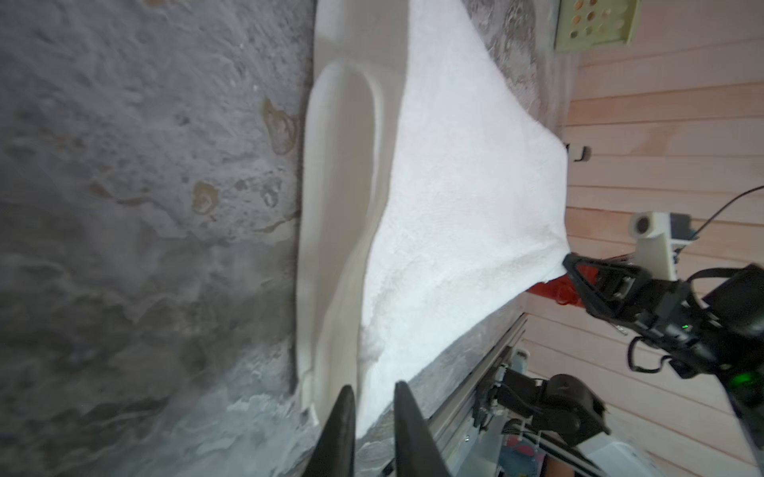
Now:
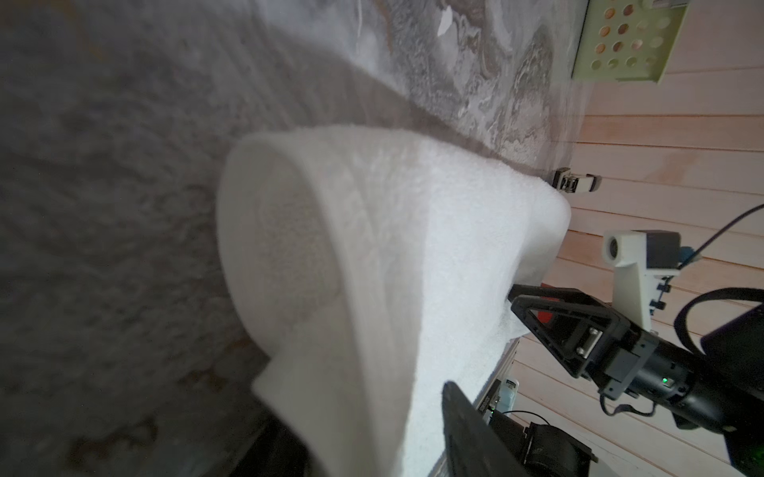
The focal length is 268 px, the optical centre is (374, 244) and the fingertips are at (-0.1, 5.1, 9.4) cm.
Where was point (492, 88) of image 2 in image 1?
[488, 15]
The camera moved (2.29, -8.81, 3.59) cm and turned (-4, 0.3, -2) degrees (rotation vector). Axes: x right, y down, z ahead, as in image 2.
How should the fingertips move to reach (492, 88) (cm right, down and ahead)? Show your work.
Same point in image 1: (488, 15)
Lens distortion: small, but non-square pixels can throw off triangulation
Estimated depth ≈ 15.5 cm
Right of the camera ≈ 6.9 cm
Down from the camera ≈ -8.5 cm
From the fingertips = (right, down, depth) − fingertips = (6.9, -8.5, 15.5) − (-0.1, 5.1, 9.4) = (7.0, -13.6, 6.1) cm
Between the fingers? no
